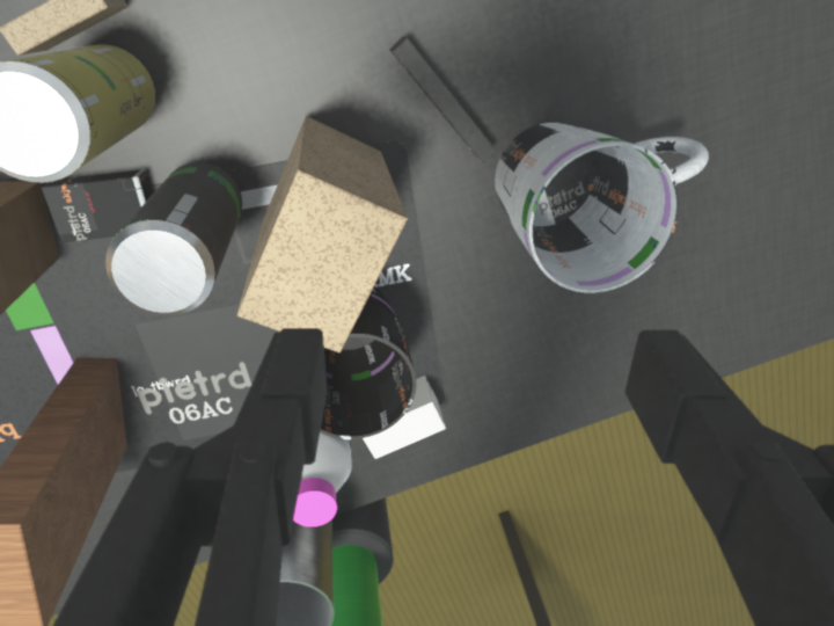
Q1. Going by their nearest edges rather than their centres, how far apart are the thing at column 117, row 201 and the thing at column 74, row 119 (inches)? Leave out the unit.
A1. 1.0

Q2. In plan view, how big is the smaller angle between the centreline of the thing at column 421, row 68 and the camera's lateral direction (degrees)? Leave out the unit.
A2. 49

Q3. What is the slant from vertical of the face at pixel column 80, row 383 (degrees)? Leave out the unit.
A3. 0

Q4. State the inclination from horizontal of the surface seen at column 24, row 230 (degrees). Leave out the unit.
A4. 90

